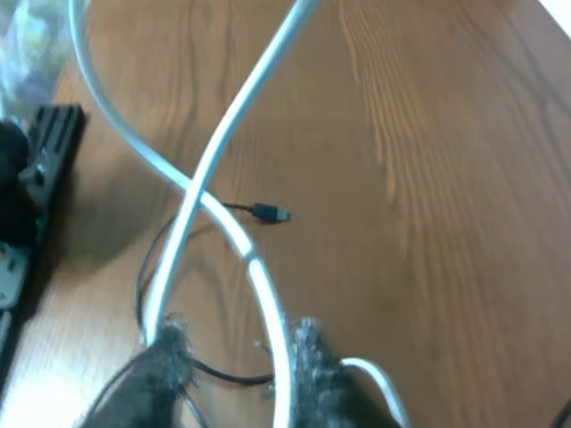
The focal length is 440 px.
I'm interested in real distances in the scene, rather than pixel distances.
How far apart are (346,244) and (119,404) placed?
0.431 metres

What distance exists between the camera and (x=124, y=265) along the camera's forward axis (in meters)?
0.453

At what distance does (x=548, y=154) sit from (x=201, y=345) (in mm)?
481

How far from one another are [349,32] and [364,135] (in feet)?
0.814

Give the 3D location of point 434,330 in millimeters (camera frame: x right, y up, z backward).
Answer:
(137, -109, -437)

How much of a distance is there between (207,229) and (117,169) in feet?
0.495

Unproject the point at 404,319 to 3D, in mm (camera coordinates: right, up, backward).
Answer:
(111, -100, -441)

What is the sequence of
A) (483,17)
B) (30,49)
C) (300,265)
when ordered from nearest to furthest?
1. (300,265)
2. (483,17)
3. (30,49)

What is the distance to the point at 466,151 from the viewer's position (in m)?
0.584

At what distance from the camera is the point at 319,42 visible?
0.719 metres

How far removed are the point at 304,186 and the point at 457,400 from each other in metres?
0.264

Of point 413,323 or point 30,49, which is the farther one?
point 30,49

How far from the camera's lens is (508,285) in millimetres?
472

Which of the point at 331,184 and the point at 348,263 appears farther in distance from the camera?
the point at 331,184

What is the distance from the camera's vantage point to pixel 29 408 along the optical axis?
0.363m

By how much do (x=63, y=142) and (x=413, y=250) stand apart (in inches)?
17.18

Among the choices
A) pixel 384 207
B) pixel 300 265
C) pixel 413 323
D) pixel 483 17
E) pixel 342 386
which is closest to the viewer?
pixel 342 386

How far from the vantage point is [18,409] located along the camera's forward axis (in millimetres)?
361

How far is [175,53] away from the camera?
688 millimetres

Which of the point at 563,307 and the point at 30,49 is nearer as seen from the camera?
the point at 563,307

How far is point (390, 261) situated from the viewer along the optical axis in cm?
47.9

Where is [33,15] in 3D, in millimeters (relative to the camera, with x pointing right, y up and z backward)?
(-516, 408, -836)

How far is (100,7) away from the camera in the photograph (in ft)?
2.530
